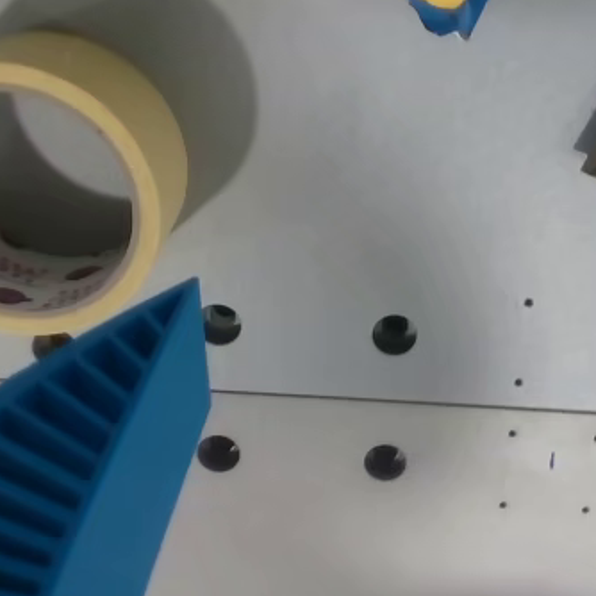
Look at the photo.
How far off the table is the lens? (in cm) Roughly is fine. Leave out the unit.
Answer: 39
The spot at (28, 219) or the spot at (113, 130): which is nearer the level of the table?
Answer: spot at (28, 219)
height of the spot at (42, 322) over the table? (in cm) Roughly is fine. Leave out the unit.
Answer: 5
